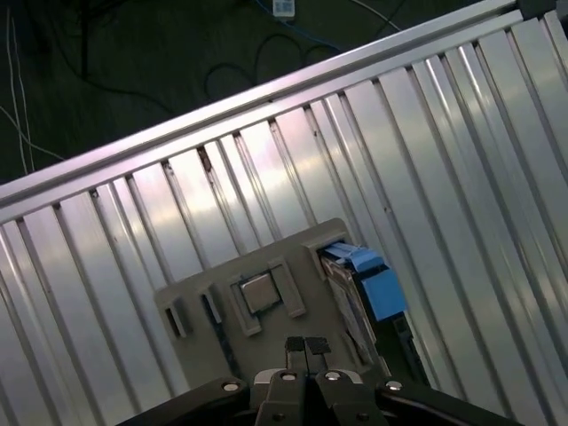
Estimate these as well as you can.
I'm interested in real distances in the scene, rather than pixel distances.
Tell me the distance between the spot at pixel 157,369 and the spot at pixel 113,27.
1.256 meters
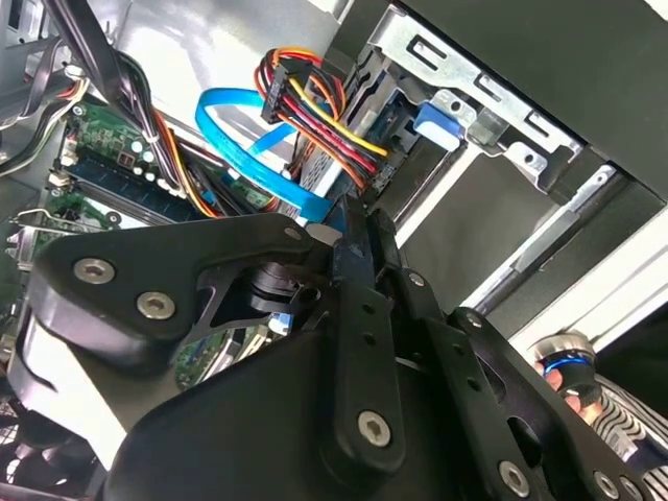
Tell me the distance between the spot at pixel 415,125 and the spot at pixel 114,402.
0.121 meters
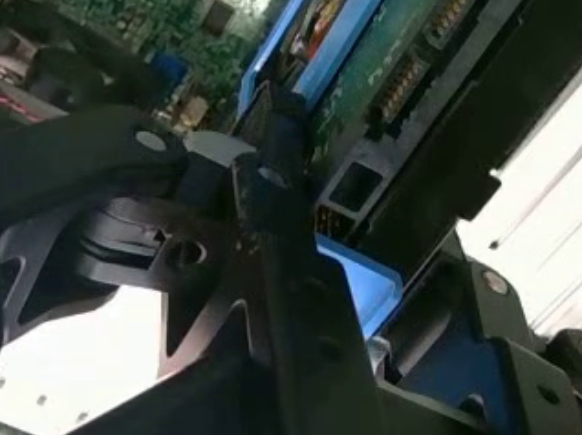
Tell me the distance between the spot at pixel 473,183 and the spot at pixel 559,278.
0.490 meters
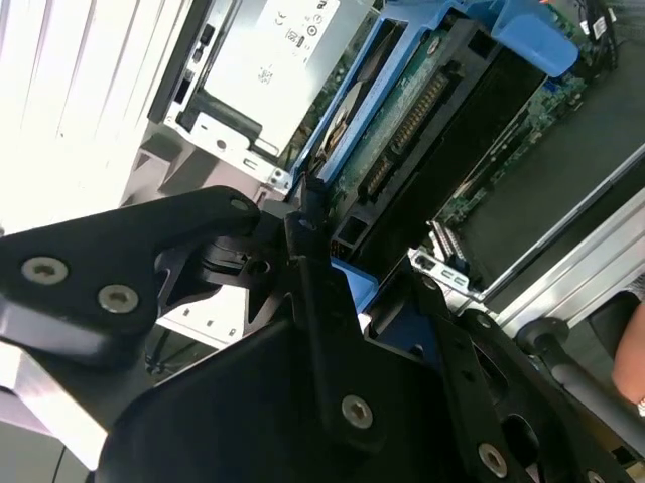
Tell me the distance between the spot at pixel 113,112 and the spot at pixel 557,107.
0.507 meters
